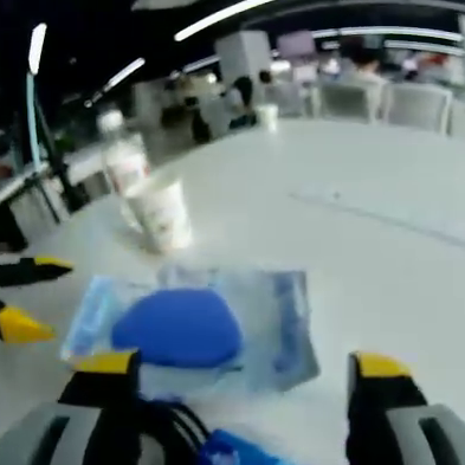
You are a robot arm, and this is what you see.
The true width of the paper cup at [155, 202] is 2 in.
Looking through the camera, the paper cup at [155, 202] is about 10 in away.
